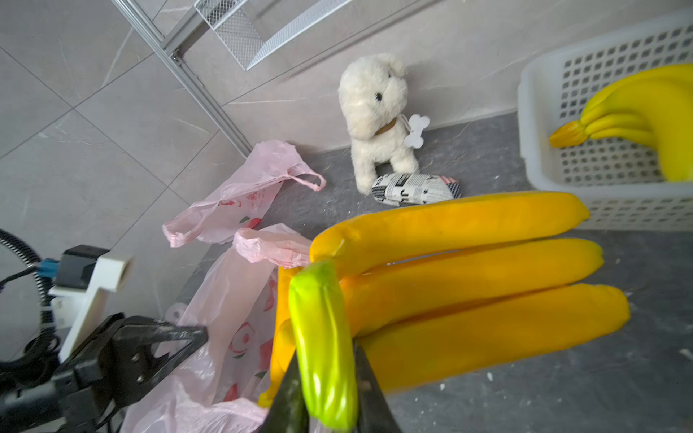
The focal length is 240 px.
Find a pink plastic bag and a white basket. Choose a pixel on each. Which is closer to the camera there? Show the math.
Pink plastic bag: pixel (234, 208), depth ~ 64.0 cm
White basket: pixel (607, 170), depth ~ 31.4 cm
Depths: 31.4 < 64.0
Closer to the camera: white basket
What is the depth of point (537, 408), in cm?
23.0
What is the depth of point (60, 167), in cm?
55.3
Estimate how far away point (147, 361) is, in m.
0.246
